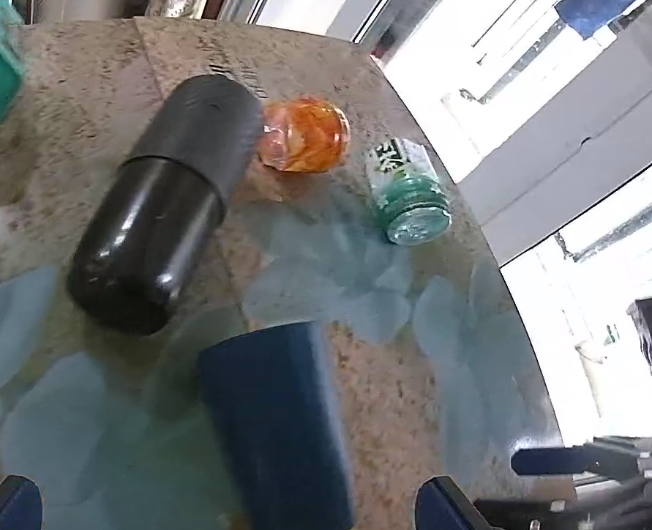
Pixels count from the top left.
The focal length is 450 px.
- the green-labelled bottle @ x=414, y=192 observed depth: 37 cm
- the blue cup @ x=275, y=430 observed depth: 22 cm
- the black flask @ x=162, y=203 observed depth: 23 cm
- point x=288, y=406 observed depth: 22 cm
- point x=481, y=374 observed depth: 40 cm
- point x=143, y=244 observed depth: 22 cm
